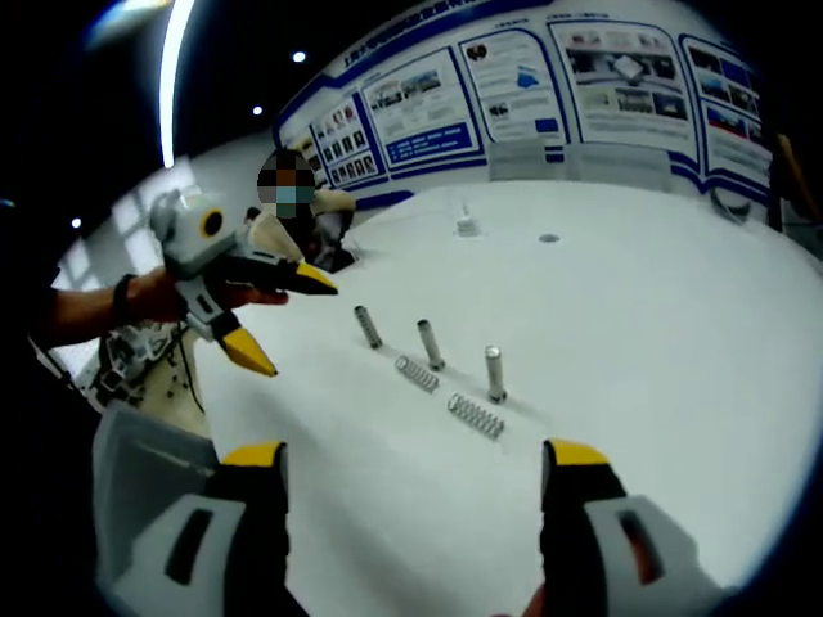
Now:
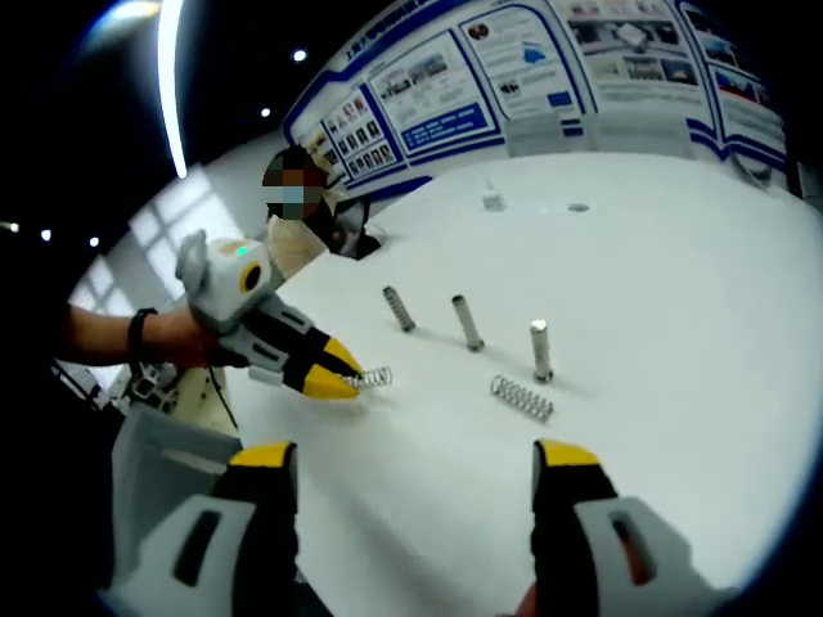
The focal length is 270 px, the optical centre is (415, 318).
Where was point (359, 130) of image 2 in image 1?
[345, 138]
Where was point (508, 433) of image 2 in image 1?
[463, 448]
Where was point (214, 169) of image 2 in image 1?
[200, 162]
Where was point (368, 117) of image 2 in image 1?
[356, 126]
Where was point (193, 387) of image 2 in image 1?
[159, 385]
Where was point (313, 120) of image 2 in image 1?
[302, 123]
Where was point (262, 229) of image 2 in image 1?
[243, 229]
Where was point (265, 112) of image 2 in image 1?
[257, 110]
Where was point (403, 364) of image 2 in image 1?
[369, 378]
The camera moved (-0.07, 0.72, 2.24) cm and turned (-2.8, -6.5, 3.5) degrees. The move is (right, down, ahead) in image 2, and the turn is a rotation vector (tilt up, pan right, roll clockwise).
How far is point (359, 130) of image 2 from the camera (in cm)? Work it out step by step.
In image 1: (345, 138)
Lens distortion: too large to triangulate
Depth by eye ≈ 265.6 cm
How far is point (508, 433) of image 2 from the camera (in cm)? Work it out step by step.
In image 1: (463, 448)
Lens distortion: too large to triangulate
Depth by eye ≈ 17.2 cm
